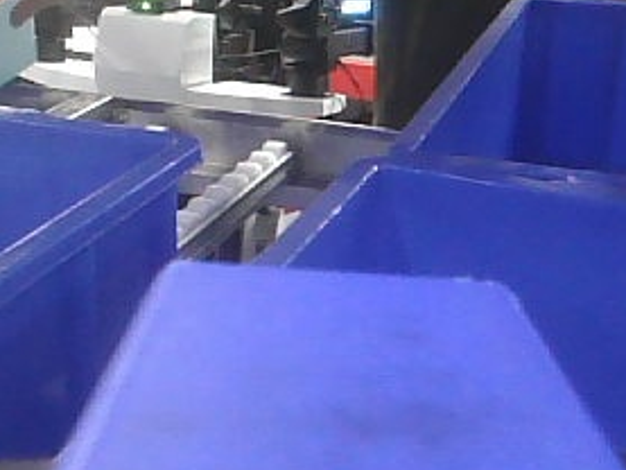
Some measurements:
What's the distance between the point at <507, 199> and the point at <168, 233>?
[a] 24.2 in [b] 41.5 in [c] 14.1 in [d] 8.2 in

d

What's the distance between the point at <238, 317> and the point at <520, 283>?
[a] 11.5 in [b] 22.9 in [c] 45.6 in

b

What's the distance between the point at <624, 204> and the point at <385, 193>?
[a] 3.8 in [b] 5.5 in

b

